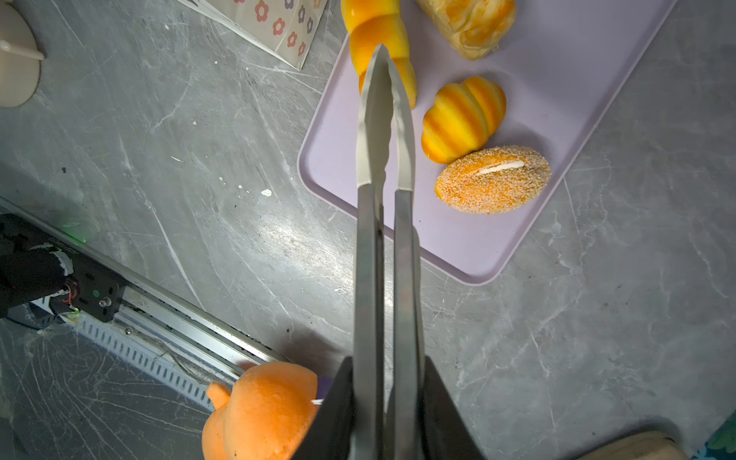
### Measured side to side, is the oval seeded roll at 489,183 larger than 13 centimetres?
no

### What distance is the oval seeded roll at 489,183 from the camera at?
24.4 centimetres

